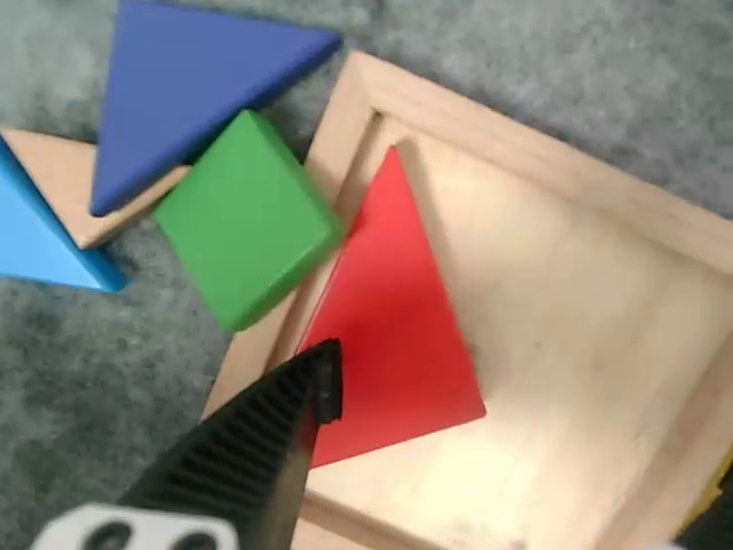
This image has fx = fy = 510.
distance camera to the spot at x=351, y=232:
126 millimeters
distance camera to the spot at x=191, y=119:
119 millimeters
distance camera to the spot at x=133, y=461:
151 millimeters
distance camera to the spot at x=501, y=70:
124 millimeters
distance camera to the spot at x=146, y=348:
144 millimeters
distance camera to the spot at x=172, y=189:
128 millimeters
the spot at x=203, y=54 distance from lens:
118 millimeters
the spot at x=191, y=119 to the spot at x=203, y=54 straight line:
15 millimeters
